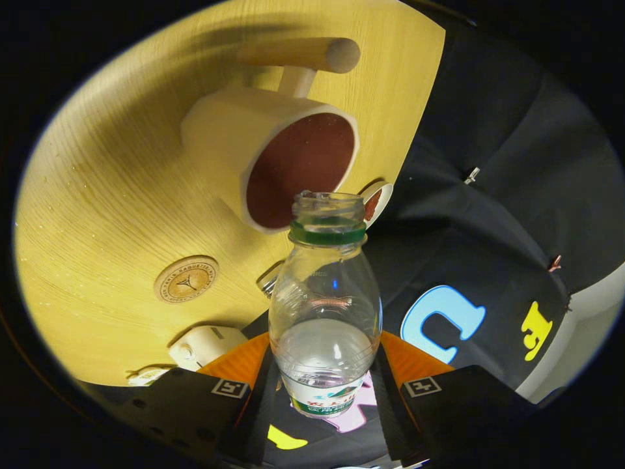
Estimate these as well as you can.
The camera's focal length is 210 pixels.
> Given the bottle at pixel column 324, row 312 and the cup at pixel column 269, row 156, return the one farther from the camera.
the cup
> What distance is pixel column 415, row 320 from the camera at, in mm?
Its depth is about 584 mm.
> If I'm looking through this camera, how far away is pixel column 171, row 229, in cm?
Roughly 19.8 cm.
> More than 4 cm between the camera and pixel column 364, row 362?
yes
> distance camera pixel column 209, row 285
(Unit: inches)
About 12.3 in.
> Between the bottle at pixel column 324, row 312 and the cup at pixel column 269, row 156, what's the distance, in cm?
The distance is about 13.1 cm.
